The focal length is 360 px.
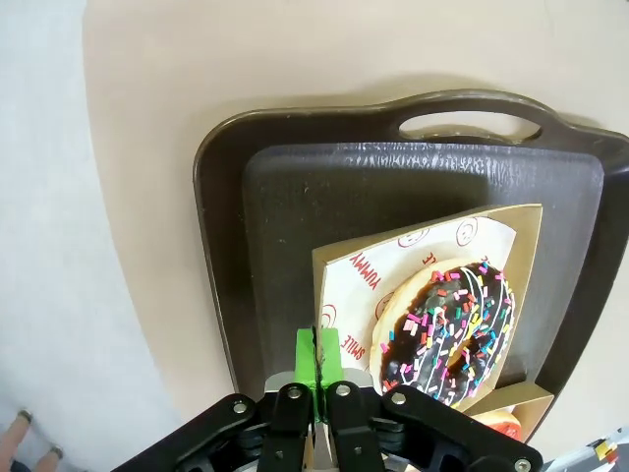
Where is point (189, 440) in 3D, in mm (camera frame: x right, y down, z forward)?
(-35, 55, 84)

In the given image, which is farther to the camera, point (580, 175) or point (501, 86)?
point (580, 175)

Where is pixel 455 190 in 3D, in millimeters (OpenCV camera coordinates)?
(83, -30, 196)

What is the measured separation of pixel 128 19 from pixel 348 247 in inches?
6.66

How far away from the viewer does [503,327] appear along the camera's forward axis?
6.76 inches

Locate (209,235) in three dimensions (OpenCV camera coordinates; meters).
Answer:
(-0.054, -0.003, 0.179)

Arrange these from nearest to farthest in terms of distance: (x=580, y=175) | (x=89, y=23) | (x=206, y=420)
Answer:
(x=206, y=420)
(x=89, y=23)
(x=580, y=175)

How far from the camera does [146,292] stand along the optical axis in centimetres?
22.3

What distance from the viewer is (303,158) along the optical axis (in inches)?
7.35

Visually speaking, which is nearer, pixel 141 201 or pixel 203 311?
pixel 141 201

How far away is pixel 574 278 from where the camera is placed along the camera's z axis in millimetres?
226

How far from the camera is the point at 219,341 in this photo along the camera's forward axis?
241 millimetres

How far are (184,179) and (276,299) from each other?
9.4cm

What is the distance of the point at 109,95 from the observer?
167 mm

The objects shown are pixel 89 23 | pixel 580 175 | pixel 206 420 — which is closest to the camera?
pixel 206 420

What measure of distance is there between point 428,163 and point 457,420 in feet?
0.47

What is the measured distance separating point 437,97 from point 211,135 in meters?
0.10

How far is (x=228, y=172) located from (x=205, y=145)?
0.02 metres

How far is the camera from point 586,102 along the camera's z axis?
6.74 inches

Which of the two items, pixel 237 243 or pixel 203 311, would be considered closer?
pixel 237 243

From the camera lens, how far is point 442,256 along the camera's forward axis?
158 mm

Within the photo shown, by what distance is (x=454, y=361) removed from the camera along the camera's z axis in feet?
0.55

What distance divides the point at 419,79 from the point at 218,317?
0.18m
